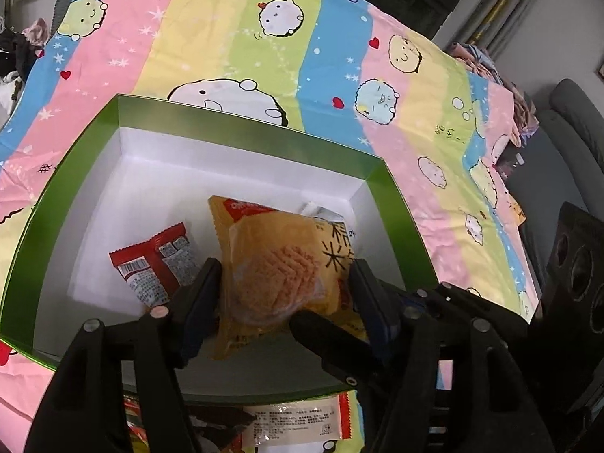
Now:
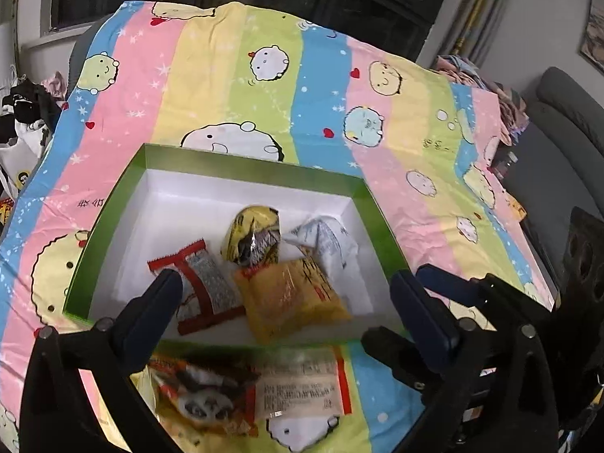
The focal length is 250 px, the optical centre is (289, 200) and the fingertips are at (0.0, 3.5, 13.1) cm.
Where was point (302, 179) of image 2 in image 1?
[309, 152]
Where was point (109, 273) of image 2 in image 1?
[63, 264]
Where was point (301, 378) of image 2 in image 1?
[298, 403]
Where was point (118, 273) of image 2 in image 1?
[75, 264]
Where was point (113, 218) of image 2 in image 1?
[69, 188]
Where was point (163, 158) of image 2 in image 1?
[141, 113]
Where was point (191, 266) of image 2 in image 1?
[166, 260]
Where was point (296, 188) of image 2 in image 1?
[301, 162]
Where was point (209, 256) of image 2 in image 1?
[189, 247]
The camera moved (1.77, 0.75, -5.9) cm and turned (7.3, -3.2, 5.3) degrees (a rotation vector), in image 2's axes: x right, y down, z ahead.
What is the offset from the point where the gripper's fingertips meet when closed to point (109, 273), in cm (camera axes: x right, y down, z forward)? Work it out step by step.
In image 1: (63, 264)
Lens distortion: too large to triangulate
Depth by eye: about 16.9 cm
Right of the camera: about -15.8 cm
Down from the camera: about 6.4 cm
Offset = (right, down, depth) - fingertips = (-15.8, 6.4, 16.9) - (0.0, 3.5, 13.1) = (-15.8, 2.9, 3.8) cm
Between the fingers? no
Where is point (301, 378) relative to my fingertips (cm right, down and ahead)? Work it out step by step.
In image 1: (298, 403)
Lens distortion: too large to triangulate
Depth by eye: about 17.7 cm
Right of the camera: about 1.0 cm
Down from the camera: about 15.5 cm
Offset = (right, down, depth) - fingertips = (1.0, 15.5, 17.7) - (0.0, 3.5, 13.1) = (1.0, 12.0, 4.6) cm
Between the fingers? no
